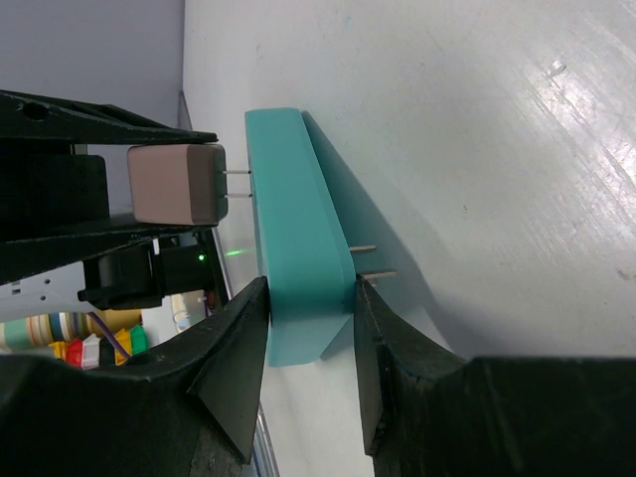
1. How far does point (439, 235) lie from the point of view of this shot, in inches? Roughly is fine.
5 in
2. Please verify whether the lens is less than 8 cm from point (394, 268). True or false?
false
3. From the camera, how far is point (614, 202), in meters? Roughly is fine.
0.08 m
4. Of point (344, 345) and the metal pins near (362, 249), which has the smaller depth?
the metal pins near (362, 249)
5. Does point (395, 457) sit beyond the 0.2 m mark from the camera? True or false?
false
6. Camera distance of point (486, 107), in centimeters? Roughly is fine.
11 cm
